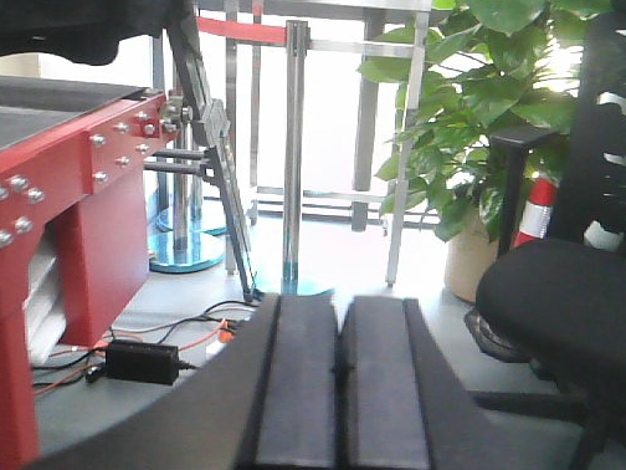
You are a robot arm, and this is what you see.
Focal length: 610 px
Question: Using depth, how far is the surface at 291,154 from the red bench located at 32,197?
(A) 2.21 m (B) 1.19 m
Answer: B

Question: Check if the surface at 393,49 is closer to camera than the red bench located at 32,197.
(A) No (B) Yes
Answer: A

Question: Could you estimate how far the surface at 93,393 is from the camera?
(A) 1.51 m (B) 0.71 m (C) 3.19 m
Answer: A

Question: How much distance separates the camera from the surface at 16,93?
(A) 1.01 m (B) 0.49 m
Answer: A

